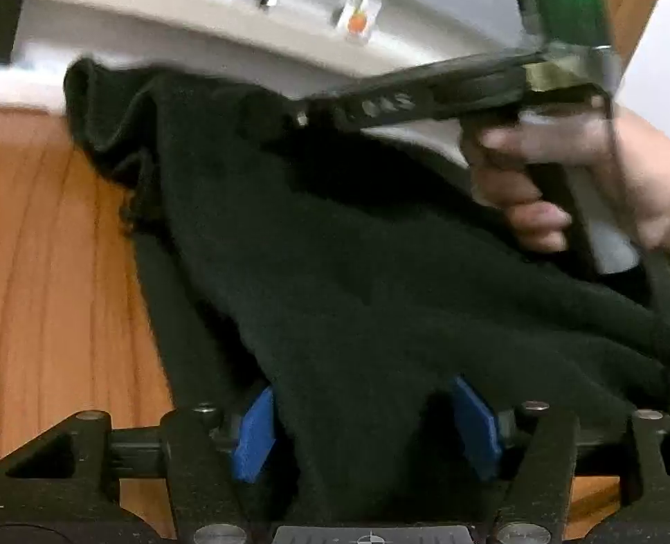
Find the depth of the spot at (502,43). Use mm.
612 millimeters
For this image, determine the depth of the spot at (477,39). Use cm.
62.0 centimeters
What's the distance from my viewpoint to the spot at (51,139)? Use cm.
31.4 centimeters
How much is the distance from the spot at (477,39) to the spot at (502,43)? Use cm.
3.4 centimeters
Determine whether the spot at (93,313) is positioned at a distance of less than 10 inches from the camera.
Yep
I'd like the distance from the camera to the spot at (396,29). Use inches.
23.0 inches
